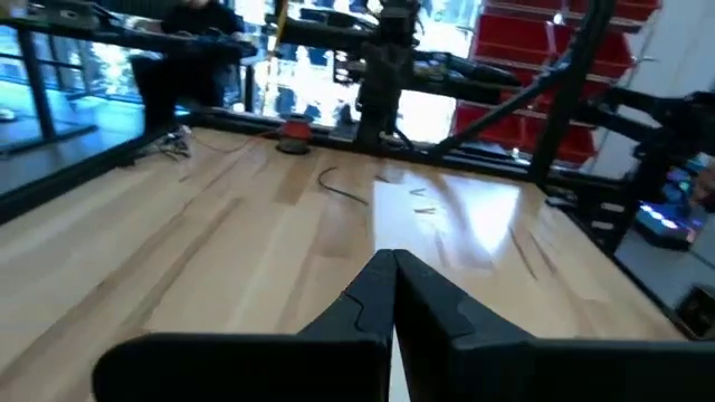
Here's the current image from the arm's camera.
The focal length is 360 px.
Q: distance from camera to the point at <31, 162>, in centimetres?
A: 231.0 centimetres.
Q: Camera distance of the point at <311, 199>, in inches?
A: 20.9 inches.
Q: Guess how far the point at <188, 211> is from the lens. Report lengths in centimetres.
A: 44.4 centimetres.
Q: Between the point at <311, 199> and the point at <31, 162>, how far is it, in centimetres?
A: 272.8 centimetres.
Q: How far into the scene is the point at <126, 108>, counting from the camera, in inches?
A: 138.9 inches.
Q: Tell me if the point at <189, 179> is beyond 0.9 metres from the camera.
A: No.
